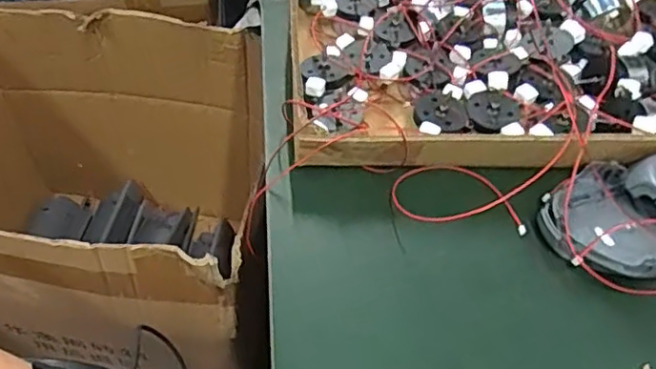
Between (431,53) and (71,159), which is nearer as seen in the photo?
(431,53)

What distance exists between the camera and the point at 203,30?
85.3 centimetres

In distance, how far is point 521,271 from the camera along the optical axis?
41.7 cm

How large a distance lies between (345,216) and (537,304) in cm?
13.5

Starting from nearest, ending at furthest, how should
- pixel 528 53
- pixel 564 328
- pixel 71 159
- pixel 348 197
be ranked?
pixel 564 328 < pixel 348 197 < pixel 528 53 < pixel 71 159

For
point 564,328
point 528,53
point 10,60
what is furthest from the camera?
point 10,60

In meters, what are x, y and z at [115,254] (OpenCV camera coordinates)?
(-0.236, 0.077, 0.634)

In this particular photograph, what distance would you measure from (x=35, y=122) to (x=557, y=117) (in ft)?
3.06

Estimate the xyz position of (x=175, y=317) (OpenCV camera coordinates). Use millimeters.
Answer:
(-191, 165, 720)

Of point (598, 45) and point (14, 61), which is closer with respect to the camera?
point (598, 45)

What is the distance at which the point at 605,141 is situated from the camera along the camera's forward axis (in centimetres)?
43.1

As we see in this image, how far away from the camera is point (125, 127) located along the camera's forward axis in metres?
1.06

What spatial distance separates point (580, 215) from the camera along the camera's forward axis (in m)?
0.43

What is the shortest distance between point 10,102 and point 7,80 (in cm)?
5.2

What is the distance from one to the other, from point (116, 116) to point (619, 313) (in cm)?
87.5

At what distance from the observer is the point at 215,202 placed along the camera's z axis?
3.865 ft

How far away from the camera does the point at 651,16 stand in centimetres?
53.1

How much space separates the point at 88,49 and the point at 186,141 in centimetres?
24.6

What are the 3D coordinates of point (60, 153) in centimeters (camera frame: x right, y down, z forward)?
(-53.2, -6.3, 112.0)

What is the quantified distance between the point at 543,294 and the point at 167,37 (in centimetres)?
67.3

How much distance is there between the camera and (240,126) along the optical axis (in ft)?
3.31

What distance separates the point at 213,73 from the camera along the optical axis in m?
0.93

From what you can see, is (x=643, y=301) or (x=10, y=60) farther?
(x=10, y=60)
